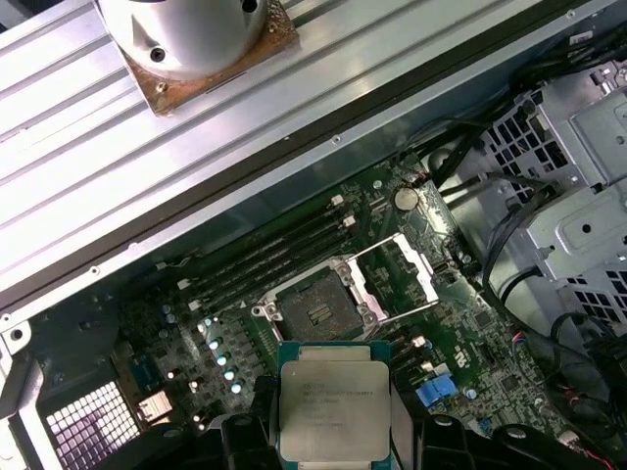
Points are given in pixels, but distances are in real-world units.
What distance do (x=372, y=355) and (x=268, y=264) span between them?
18.8 centimetres

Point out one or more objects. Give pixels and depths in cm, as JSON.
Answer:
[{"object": "cpu cover", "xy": [397, 275], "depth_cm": 33.8}]

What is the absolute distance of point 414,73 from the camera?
19.6 cm

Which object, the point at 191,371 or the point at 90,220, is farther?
the point at 90,220

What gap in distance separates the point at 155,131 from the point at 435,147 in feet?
0.876

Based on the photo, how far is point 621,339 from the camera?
0.274m

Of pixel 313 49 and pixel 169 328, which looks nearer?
pixel 169 328

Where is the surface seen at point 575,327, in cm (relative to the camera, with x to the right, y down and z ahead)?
(23.8, 8.0, 34.7)

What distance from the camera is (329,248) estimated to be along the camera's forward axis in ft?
1.109

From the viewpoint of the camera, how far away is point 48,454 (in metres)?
0.204

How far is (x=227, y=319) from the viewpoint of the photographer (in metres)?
0.336

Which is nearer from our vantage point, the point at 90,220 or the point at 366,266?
the point at 366,266

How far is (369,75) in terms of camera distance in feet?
1.215

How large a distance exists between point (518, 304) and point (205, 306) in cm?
27.7

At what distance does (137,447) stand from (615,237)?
0.977ft

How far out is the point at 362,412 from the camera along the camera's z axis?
149 mm

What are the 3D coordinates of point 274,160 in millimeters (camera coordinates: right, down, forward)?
(-18, -39, 195)

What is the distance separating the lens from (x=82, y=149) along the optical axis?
375mm
